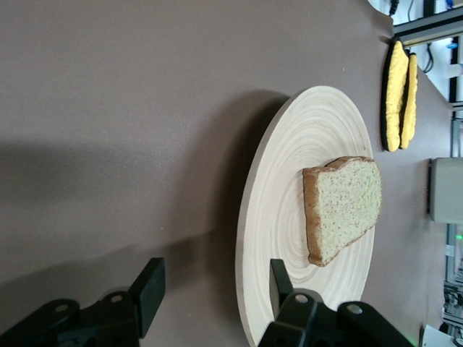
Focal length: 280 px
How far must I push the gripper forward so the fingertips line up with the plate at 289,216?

Approx. 140 mm.

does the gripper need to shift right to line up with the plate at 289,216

Yes.

